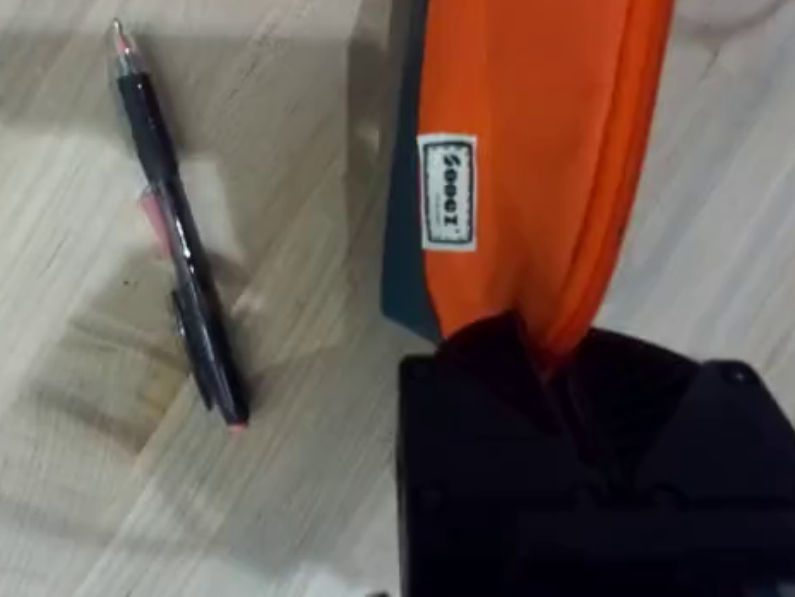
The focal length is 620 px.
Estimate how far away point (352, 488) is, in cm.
26.5
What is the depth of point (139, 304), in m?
0.226
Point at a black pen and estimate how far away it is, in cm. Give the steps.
Position in the image: (179, 253)
Opposite edges: (112, 25), (233, 426)
Size in pixels = √((233 - 112)² + (426 - 25)²) = 419 px
Physical size ≈ 14.6 cm
Depth = focal length × physical size / size in pixels = 620 × 14.6 / 419 = 21.6 cm
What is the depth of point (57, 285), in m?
0.217
